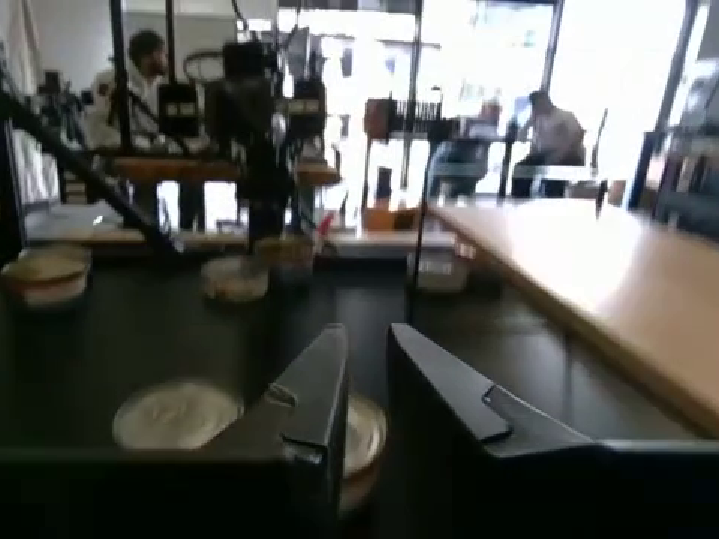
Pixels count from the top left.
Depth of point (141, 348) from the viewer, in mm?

423

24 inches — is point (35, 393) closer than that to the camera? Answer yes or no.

yes

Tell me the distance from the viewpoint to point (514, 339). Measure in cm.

49.0

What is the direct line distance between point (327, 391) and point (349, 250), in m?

0.611

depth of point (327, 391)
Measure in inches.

2.8

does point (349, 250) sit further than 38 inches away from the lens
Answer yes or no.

no

